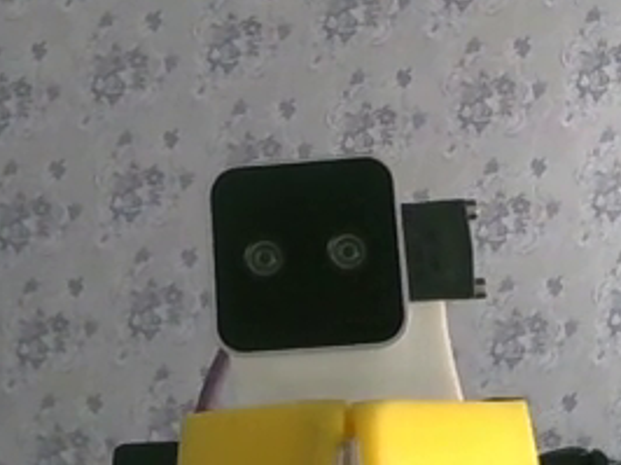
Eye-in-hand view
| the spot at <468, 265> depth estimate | 8 inches |
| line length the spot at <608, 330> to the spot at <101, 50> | 17 inches |
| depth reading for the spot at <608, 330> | 26 inches |
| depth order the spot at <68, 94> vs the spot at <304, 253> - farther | the spot at <68, 94> |
